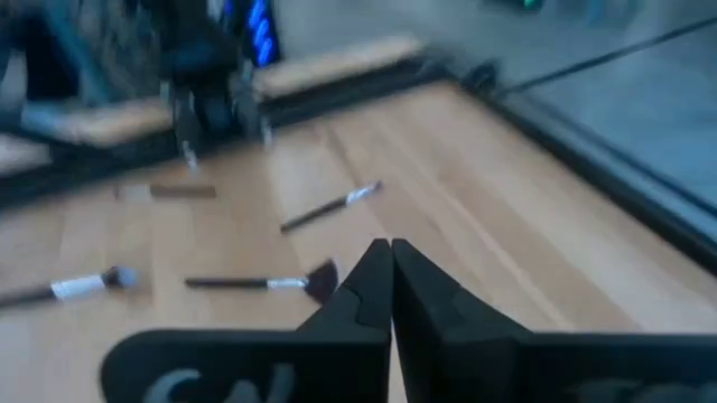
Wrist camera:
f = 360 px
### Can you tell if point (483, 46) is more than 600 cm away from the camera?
No.

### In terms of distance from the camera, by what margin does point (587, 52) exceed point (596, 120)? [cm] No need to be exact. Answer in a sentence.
Point (587, 52) is farther by 61 cm.

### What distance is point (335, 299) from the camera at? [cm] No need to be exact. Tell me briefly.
Around 7 cm.

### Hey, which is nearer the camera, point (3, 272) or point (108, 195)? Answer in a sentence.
Point (3, 272) sits closer.

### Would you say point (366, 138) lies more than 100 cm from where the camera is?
No.

